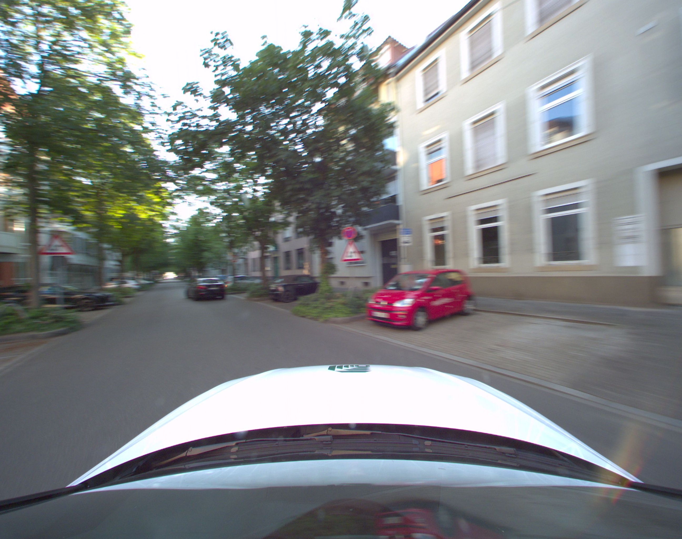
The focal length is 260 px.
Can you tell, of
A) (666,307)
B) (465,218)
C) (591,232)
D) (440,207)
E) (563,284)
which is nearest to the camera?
(666,307)

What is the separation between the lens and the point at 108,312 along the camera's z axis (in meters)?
13.1

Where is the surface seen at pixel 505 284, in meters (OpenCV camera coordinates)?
(6.19, 0.62, 9.89)

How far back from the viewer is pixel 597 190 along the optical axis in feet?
25.3

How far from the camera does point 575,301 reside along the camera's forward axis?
8171 mm

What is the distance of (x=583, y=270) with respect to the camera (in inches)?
317

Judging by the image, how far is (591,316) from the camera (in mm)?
6486

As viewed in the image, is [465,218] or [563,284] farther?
[465,218]

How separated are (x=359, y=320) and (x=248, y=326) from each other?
11.2ft

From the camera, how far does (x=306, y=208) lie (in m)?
9.27

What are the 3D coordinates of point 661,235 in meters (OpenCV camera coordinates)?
(8.86, -0.91, 7.17)

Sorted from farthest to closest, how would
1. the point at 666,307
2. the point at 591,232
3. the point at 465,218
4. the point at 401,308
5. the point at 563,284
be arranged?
the point at 465,218
the point at 563,284
the point at 591,232
the point at 666,307
the point at 401,308

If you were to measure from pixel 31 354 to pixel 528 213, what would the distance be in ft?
48.3

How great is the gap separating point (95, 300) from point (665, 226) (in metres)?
23.4

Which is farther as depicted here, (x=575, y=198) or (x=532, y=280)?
(x=532, y=280)

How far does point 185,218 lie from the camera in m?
36.9

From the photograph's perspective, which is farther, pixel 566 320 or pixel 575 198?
pixel 575 198

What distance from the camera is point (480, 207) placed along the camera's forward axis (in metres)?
10.7

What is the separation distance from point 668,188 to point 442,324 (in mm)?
7294

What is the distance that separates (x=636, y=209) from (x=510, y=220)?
126 inches

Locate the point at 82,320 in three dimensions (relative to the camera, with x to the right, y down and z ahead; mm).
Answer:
(-9549, 1885, 9248)

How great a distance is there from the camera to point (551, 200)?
8790 millimetres

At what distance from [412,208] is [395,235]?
84.2 inches
